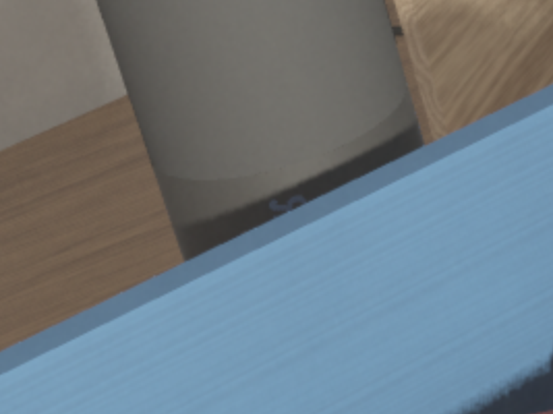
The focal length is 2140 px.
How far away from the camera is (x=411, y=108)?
2.289ft

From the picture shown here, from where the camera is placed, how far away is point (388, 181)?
23.46 inches

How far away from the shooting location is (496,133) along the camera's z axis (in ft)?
1.99

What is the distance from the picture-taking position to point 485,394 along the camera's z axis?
2.052 ft
